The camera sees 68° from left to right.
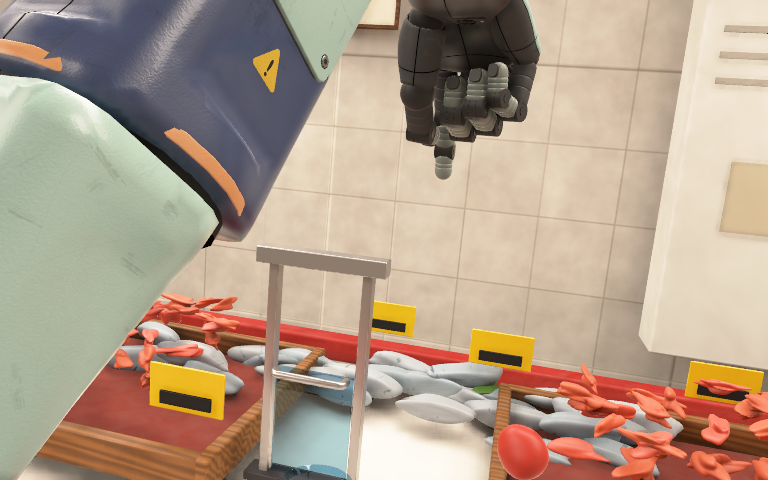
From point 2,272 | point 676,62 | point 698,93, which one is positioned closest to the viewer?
point 2,272

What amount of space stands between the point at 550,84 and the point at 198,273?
5.914 ft

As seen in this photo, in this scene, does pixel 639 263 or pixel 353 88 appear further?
pixel 353 88

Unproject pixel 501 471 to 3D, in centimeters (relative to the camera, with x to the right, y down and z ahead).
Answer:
(18.0, 35.5, 87.9)

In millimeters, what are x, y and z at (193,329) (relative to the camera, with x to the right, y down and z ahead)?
(-461, 217, 1387)

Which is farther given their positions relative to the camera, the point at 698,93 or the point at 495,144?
the point at 495,144

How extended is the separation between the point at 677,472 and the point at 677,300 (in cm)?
108.4

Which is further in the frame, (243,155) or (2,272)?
(243,155)

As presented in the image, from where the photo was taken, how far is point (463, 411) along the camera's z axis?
1106mm

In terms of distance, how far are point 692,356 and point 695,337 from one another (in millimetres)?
68

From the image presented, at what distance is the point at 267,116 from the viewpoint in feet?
0.503

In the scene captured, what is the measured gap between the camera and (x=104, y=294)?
11.5 cm

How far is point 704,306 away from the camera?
1.938 metres

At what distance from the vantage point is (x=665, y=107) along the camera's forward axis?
2178 millimetres

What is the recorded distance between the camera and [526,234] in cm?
236.7

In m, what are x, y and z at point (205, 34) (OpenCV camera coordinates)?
(-0.040, -0.046, 0.129)

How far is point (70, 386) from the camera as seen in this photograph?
113mm

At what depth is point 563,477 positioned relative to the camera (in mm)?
960

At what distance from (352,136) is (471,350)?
1471 mm

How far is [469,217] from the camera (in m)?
2.412

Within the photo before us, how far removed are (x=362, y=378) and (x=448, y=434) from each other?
38.7 cm

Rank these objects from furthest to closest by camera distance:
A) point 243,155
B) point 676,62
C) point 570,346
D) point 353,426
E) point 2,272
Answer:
point 570,346, point 676,62, point 353,426, point 243,155, point 2,272

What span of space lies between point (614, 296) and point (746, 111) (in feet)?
2.742
